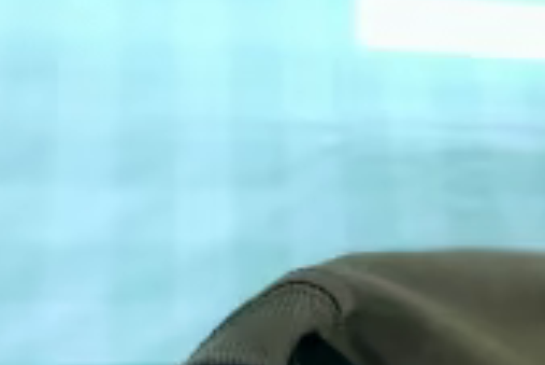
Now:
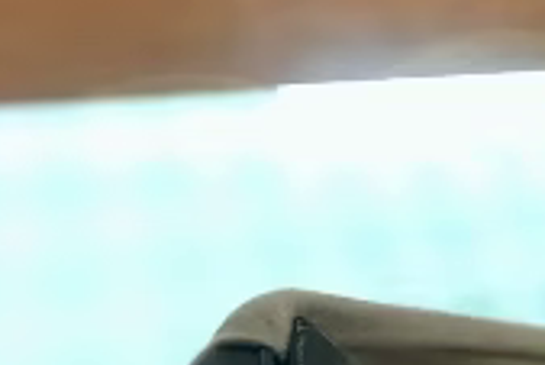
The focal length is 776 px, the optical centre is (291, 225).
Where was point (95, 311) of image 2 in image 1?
[155, 77]
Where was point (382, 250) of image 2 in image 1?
[465, 76]
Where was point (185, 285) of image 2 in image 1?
[253, 71]
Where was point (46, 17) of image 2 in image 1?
out of view
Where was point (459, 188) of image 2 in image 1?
out of view
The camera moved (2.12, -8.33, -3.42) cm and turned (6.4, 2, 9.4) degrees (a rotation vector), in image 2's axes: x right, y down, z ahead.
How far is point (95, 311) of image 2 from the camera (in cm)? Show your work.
Match in image 1: (155, 77)
Lens distortion: small
Without the rotation = (155, 77) rotated by (-6.4, -2, -9.4) degrees = (114, 190)
Parallax in y = 190 - 311 = -121 px
Pixels from centre = 190 - 225 = -35 px
Depth = (focal length × move down - pixels from centre × move ahead) / parallax = (776 × (-8.33) - (-35) × (-3.42)) / (-121) = (-6464.08 - 119.7) / (-121) = -6583.78 / (-121) = 54.4 cm
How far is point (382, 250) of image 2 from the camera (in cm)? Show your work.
Match in image 1: (465, 76)
Lens distortion: small
Without the rotation = (465, 76) rotated by (-6.4, -2, -9.4) degrees = (415, 141)
Parallax in y = 141 - 250 = -109 px
Pixels from centre = 141 - 225 = -84 px
Depth = (focal length × move down - pixels from centre × move ahead) / parallax = (776 × (-8.33) - (-84) × (-3.42)) / (-109) = (-6464.08 - 287.28) / (-109) = -6751.36 / (-109) = 61.9 cm
